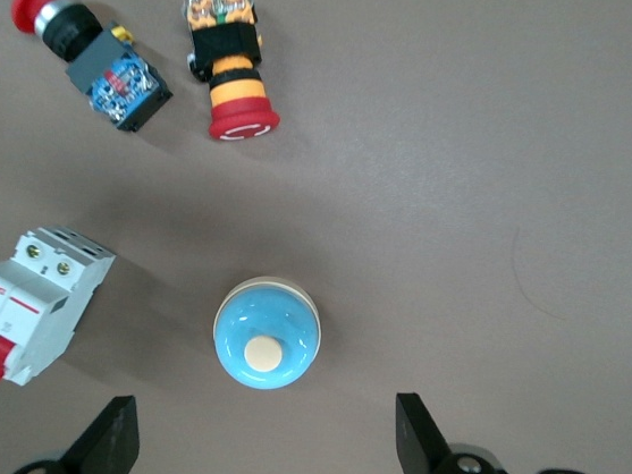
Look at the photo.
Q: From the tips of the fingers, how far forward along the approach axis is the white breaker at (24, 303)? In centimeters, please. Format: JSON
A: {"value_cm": 4.4}
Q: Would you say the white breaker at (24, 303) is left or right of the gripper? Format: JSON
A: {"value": "left"}
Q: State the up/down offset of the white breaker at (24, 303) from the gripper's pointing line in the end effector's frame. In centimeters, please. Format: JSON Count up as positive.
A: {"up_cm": 2.6}
